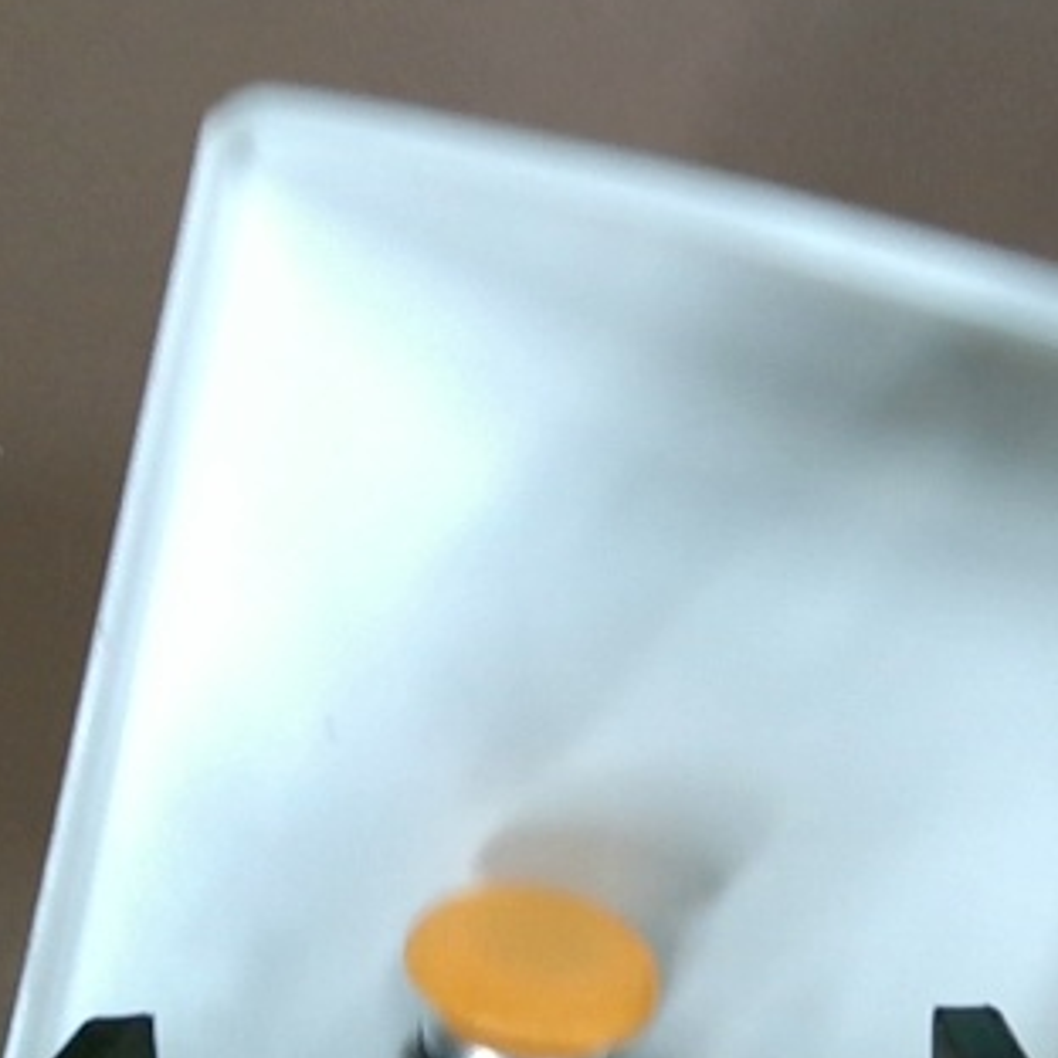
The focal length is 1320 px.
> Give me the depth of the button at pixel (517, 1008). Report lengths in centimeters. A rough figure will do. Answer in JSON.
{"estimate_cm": 21}
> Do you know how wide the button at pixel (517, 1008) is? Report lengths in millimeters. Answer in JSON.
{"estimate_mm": 30}
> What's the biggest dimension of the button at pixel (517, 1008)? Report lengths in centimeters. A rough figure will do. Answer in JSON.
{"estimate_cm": 4}
